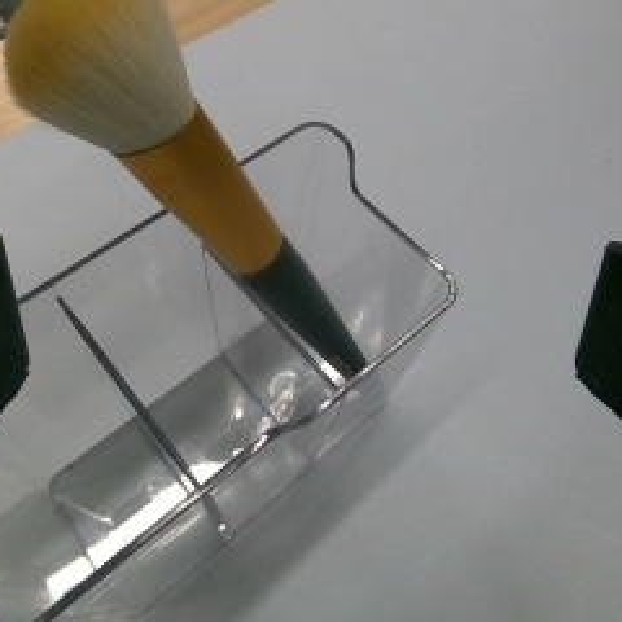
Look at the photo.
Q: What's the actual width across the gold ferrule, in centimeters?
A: I'd put it at 2 cm.
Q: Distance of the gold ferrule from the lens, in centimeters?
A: That's 12 cm.
